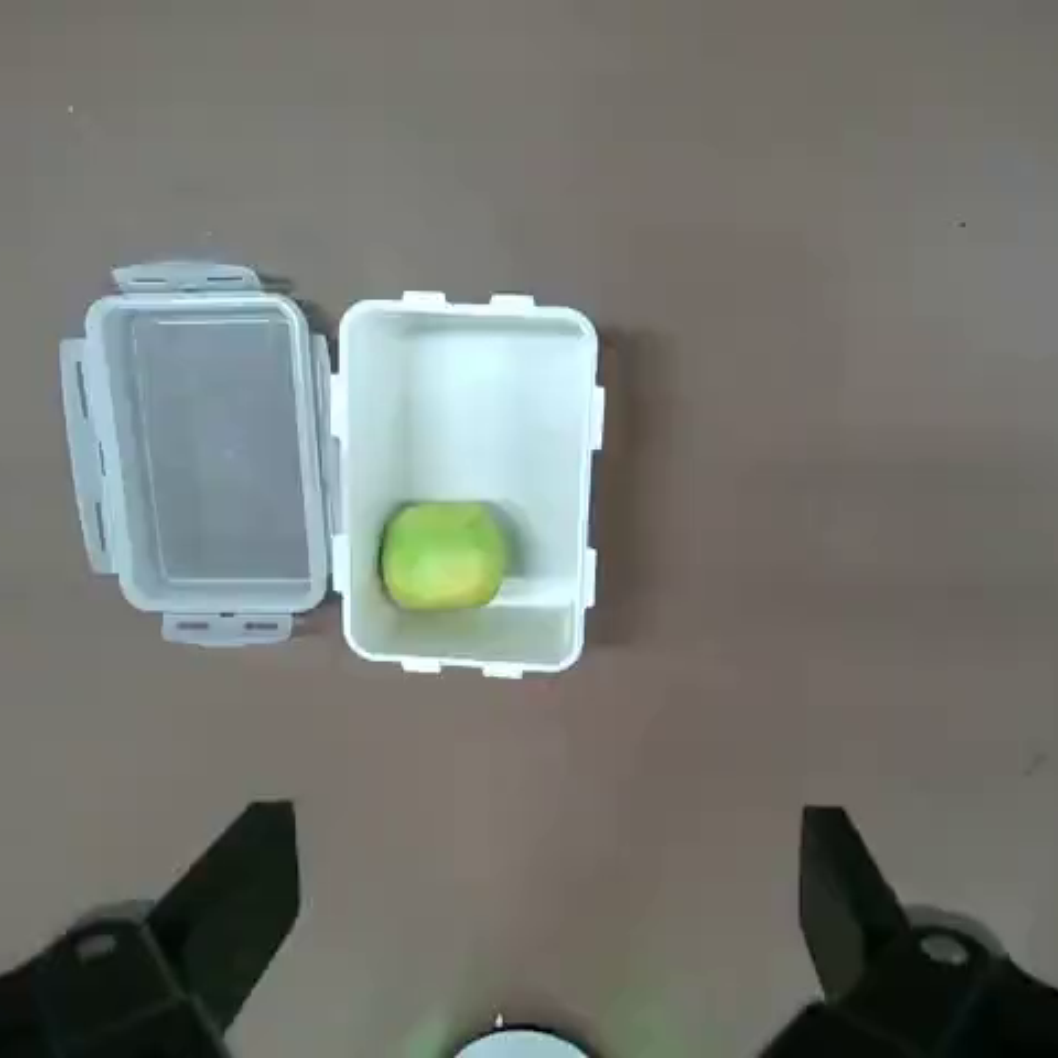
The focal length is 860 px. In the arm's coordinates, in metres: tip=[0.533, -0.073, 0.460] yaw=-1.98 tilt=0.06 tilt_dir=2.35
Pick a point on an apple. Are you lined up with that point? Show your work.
Apple: at (441, 554)
Spot straight below the gripper: (613, 492)
Error right in the picture ~ -0.105 m
Error up in the picture ~ -0.028 m
Picture right, in the arm's axes = (cos(yaw), sin(yaw)) = (cos(-1.98), sin(-1.98)) = (-0.398, -0.917)
Picture up, in the arm's axes = (-sin(yaw), cos(yaw)) = (0.917, -0.398)
Move = error right * picture right + error up * picture up = -0.105 * (-0.398, -0.917) + (-0.028) * (0.917, -0.398) = (0.016, 0.107) m
New position = tip + move = (0.533, -0.073) + (0.016, 0.107) = (0.549, 0.034) m
Distance to move = sqrt(0.016**2 + 0.107**2) = 0.108 m
Lined up (within 0.02 m)? 0.108 >= 0.02, so no
